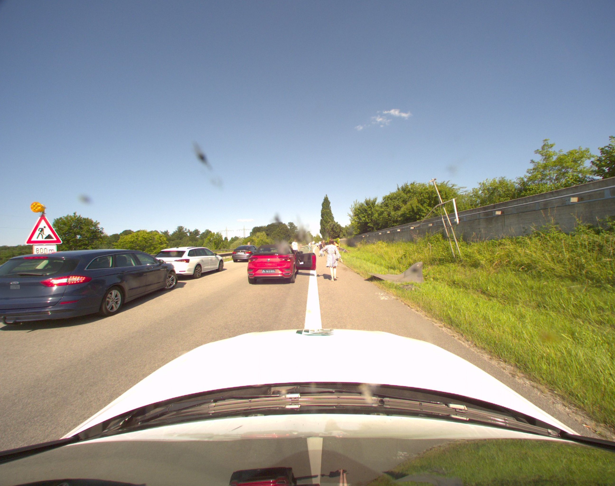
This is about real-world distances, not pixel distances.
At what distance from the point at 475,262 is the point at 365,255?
1209 cm

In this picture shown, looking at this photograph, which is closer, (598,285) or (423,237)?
(598,285)

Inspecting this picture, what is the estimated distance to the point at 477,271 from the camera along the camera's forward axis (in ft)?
25.7

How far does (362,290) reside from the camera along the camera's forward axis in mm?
7285

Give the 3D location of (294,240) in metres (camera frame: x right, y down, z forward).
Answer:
(-1.60, -0.10, 21.51)

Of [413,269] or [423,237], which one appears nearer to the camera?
[413,269]

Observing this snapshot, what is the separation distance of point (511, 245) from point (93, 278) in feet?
37.7

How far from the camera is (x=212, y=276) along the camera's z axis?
11362mm

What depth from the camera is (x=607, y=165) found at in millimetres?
6693

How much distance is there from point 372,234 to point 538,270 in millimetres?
20434

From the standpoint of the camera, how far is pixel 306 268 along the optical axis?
10829 millimetres

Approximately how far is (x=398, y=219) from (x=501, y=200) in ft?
33.4

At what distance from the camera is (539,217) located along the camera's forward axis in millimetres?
7498

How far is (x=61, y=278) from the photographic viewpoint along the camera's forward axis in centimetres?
430

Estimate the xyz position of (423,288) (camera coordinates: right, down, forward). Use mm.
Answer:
(3222, 1340, 6652)

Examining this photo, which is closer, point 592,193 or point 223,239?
point 592,193

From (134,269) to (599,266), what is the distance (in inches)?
426

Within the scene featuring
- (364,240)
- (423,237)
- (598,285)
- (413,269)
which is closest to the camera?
(598,285)

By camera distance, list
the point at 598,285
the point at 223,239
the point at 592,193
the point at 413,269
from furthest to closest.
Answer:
the point at 223,239
the point at 413,269
the point at 592,193
the point at 598,285

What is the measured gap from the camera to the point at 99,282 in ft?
16.0

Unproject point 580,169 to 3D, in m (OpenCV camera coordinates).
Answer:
(10.08, -2.68, 8.64)

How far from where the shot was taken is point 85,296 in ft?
14.8

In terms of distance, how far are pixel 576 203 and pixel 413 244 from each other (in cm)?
868
